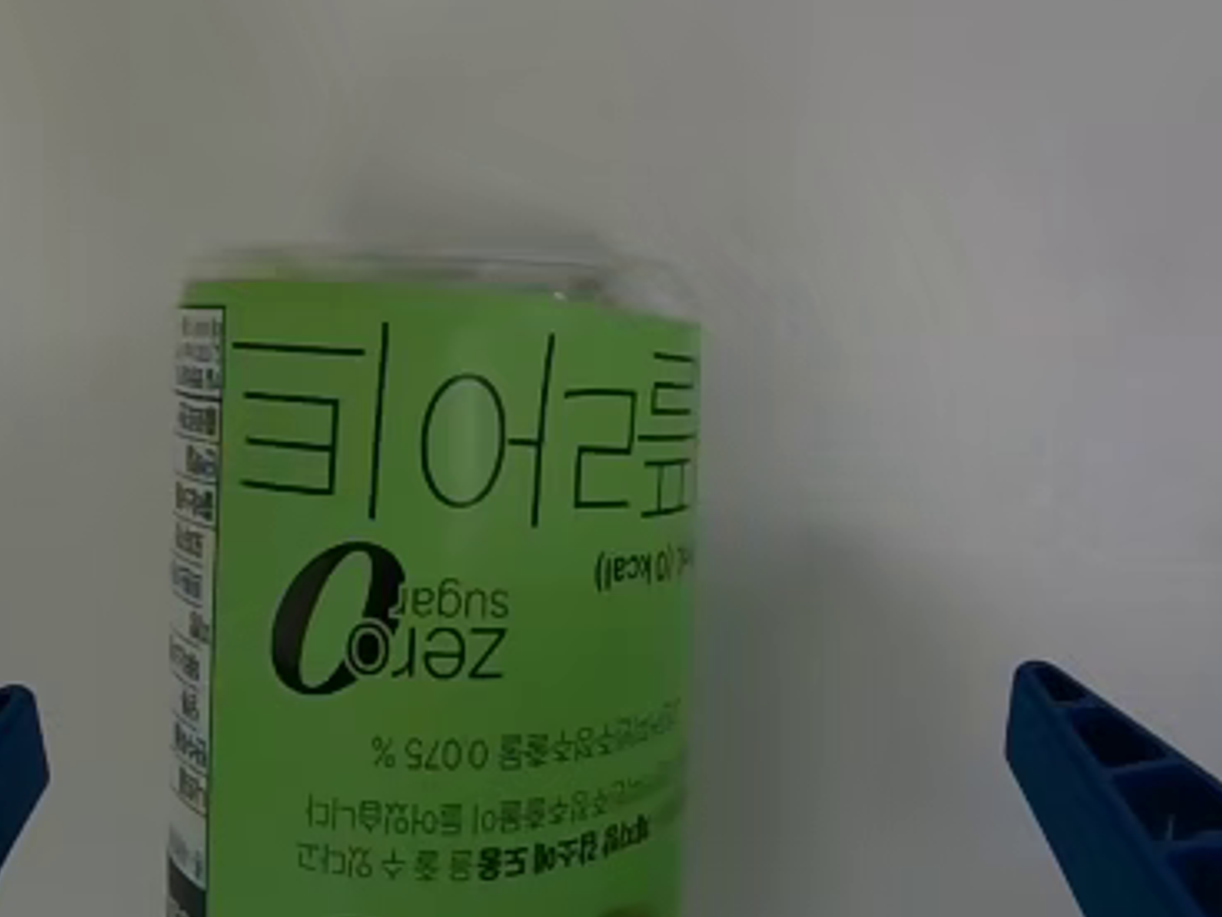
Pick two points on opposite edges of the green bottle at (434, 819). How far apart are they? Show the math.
Actual span ~ 5.9 cm
Opposite edges: (169, 815), (680, 824)
Apparent span = sqrt((680 - 169)**2 + (824 - 815)**2) = 511 px
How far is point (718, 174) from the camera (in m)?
0.189
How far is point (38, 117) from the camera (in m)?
0.203
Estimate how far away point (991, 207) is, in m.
0.184
